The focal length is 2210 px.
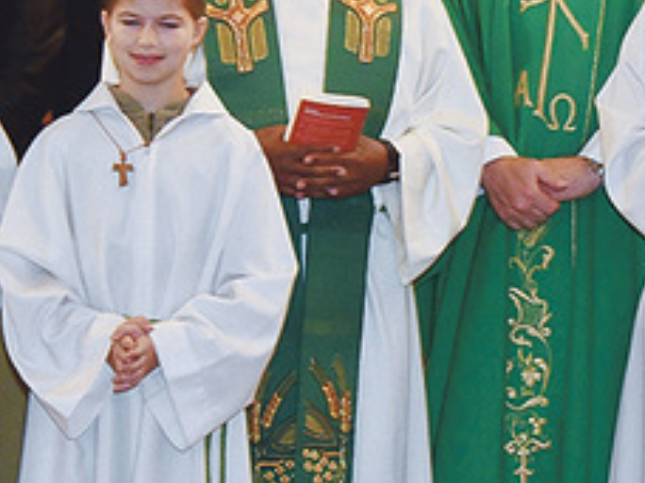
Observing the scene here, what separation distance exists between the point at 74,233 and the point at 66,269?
8 cm

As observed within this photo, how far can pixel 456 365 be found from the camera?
5294mm

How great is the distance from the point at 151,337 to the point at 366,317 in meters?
0.70

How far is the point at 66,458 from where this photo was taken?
4.63m

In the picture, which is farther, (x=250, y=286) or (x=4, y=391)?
(x=4, y=391)

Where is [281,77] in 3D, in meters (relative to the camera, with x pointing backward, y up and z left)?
(-5.11, 0.38, 0.09)

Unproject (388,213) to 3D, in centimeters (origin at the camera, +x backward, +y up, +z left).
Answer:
(-508, 6, -15)

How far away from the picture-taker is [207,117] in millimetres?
4696

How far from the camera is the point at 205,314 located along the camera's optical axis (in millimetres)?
4537

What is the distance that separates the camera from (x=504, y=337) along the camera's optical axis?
524 centimetres

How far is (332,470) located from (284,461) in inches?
4.4

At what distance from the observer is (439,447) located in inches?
207

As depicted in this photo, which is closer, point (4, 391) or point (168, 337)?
point (168, 337)

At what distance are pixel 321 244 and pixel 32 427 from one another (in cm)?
79

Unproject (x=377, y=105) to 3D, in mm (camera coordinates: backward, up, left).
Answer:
(-5125, 314, -127)

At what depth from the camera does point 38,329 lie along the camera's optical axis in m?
4.57

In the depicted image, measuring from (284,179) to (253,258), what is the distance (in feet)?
1.00

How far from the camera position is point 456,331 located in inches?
210

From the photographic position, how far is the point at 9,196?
4.72 metres

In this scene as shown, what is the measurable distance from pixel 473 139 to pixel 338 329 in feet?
1.75
